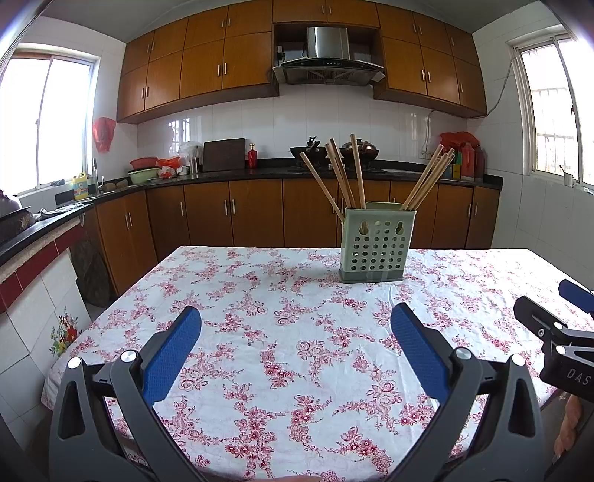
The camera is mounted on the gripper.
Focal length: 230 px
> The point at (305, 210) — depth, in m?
1.593 m
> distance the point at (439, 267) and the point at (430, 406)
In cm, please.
38.2 cm
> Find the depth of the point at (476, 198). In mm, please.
1470 mm
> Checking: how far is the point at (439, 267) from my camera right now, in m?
0.469 m
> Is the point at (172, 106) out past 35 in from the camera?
Yes
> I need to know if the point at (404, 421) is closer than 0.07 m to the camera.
No
